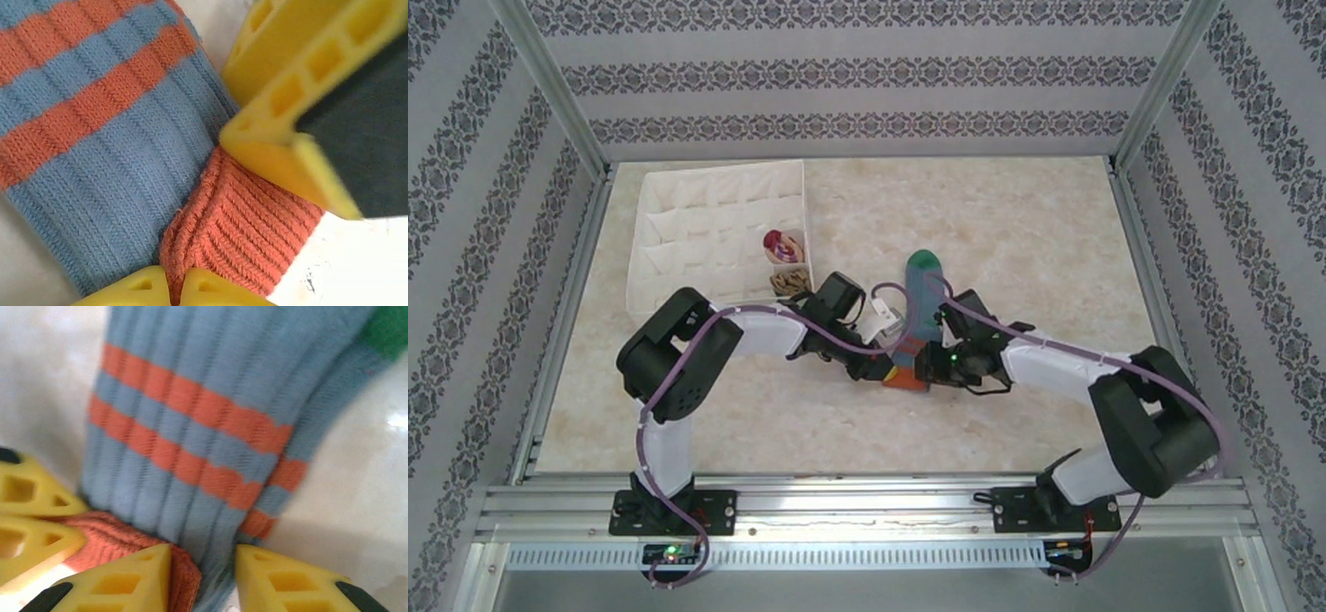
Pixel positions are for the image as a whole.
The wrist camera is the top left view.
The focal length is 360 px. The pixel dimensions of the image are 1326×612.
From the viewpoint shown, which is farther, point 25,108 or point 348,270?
point 348,270

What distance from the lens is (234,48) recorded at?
0.128m

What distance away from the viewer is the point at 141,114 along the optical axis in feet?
0.319

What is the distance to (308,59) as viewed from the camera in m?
0.082

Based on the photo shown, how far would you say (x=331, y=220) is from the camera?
0.159 meters

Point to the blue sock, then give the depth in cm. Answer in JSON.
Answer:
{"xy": [70, 94], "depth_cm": 8.7}

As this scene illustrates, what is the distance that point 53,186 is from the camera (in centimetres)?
8.0

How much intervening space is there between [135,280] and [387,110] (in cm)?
6.4

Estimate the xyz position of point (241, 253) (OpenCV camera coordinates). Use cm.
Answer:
(1.0, 2.9, 10.1)

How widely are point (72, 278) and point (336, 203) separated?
0.220 feet

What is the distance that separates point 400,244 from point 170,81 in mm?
158

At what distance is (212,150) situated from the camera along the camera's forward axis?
110 millimetres

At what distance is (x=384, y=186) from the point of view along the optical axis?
0.274ft

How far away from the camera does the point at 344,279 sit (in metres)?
0.158

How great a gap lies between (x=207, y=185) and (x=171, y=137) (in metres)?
0.017

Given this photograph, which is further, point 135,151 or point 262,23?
point 262,23

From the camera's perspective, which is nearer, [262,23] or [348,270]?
[262,23]

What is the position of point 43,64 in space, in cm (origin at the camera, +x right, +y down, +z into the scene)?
(-4.0, -2.2, 8.4)
